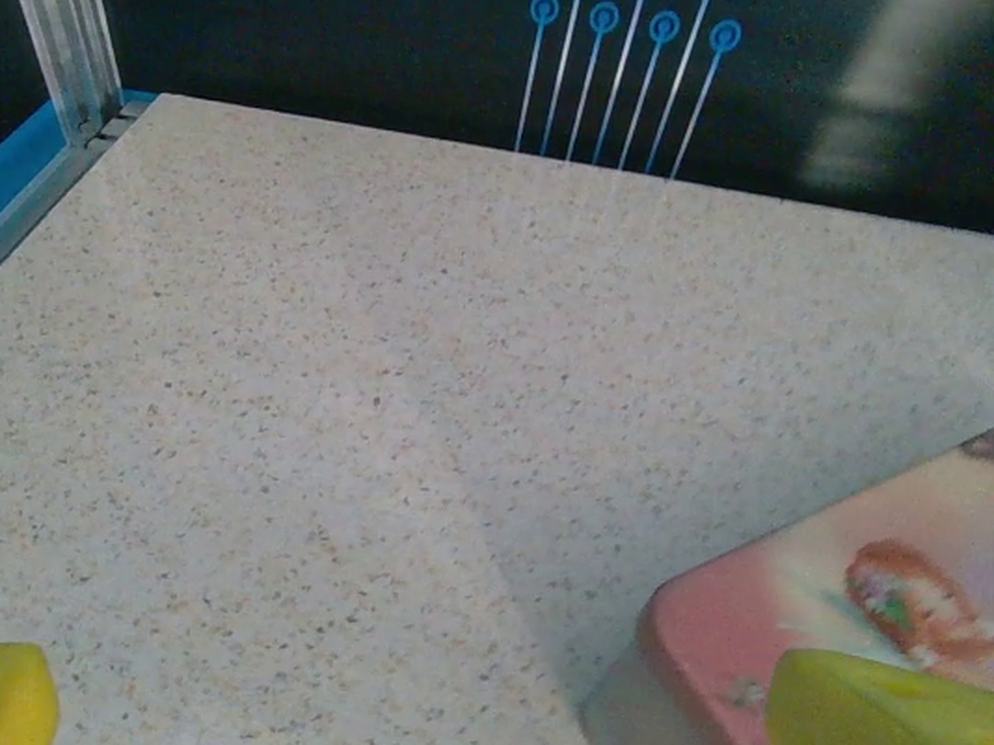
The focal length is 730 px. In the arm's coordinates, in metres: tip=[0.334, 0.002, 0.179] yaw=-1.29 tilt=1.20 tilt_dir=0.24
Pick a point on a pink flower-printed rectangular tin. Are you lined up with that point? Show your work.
Pink flower-printed rectangular tin: pixel (885, 578)
Going straight down, the gripper lands: below the image
Gap right in the image ≈ 0.141 m
Gap up in the image ≈ 0.067 m
Image right, in the arm's axes = (cos(yaw), sin(yaw)) = (cos(-1.29), sin(-1.29)) = (0.277, -0.961)
Image up, in the arm's axes = (-sin(yaw), cos(yaw)) = (0.961, 0.277)
Move = gap right × image right + gap up × image up = 0.141 × (0.277, -0.961) + 0.067 × (0.961, 0.277) = (0.103, -0.117) m
New position = tip + move = (0.334, 0.002) + (0.103, -0.117) = (0.437, -0.115) m
Length of the move = √(0.103² + (-0.117)²) = 0.156 m
Lined up (within 0.02 m)? 0.156 ≥ 0.02, so no
